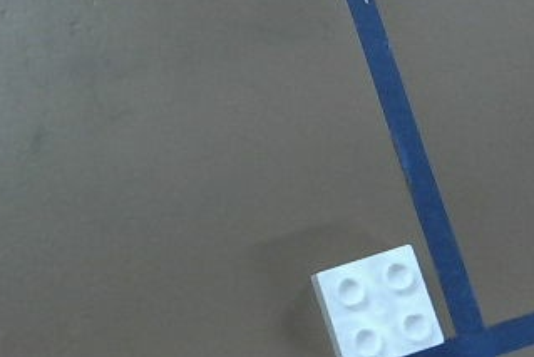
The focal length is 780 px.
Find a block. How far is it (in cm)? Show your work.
Location: (377, 305)
Opposite edges: (327, 325), (428, 292)
Span in the image = sqrt((428 - 327)^2 + (325 - 292)^2) = 106 px
Real span ≈ 3.3 cm
Distance = focal length * real span / span in the image = 780 * 3.3 / 106 = 24.3 cm
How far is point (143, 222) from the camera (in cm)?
26.6
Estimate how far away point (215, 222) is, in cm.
26.7
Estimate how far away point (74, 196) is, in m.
0.268
